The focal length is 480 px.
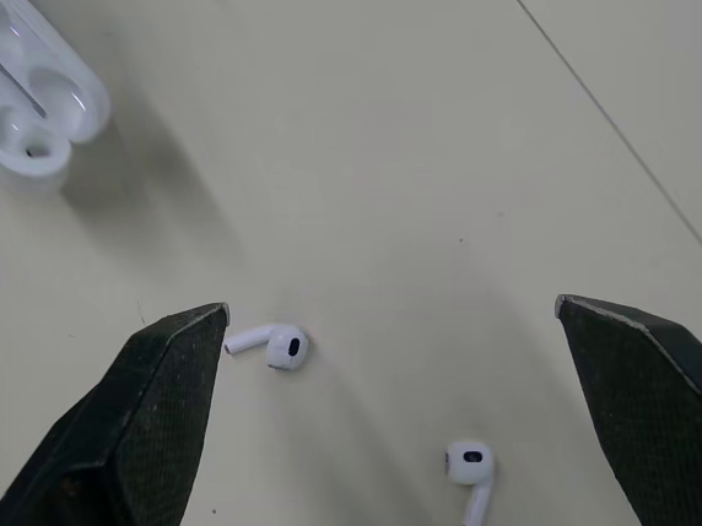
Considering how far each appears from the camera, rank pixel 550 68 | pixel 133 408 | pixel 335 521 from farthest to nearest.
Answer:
pixel 550 68 → pixel 335 521 → pixel 133 408

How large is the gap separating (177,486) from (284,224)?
0.131 metres

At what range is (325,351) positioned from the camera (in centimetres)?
18.1

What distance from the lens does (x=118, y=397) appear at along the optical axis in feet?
0.207

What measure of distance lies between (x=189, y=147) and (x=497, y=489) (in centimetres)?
17.9

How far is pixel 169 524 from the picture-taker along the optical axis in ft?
0.227

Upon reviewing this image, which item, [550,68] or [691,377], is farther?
[550,68]

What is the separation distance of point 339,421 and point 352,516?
32 mm

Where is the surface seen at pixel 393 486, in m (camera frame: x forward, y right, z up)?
(0.169, 0.015, -0.080)

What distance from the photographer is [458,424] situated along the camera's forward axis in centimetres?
17.5

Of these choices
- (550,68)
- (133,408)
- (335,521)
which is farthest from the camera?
(550,68)

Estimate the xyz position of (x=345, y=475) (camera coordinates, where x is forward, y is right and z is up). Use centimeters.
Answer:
(16.8, -0.2, -7.6)

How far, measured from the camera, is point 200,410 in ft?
0.279

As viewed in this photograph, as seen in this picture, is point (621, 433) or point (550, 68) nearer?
point (621, 433)

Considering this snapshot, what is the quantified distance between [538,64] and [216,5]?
156 mm

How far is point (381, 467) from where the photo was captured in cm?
17.0

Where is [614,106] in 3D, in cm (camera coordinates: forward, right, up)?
(22.4, 12.5, 7.5)

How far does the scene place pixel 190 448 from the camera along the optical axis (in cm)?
7.9

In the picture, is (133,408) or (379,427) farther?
(379,427)

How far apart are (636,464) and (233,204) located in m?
0.163

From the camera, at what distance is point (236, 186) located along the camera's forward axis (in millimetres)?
197

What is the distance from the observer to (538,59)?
229 millimetres
